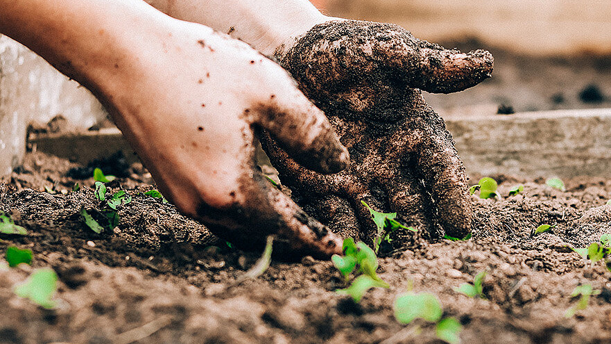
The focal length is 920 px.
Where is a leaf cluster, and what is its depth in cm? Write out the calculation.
Position in the image: (426, 315)
Edges: (395, 297), (459, 333)
Span in pixels = sqrt((459 - 395)^2 + (333 - 297)^2) = 73 px
True span ≈ 4.2 cm
Depth = focal length * true span / span in pixels = 920 * 4.2 / 73 = 52.9 cm
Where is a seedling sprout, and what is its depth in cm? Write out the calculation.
Position in the image: (39, 288)
Edges: (14, 292), (57, 285)
Span in pixels = sqrt((57 - 14)^2 + (292 - 285)^2) = 44 px
True span ≈ 2.4 cm
Depth = focal length * true span / span in pixels = 920 * 2.4 / 44 = 50.2 cm
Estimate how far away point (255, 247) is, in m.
0.659
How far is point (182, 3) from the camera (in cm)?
78.7
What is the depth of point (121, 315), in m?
0.530
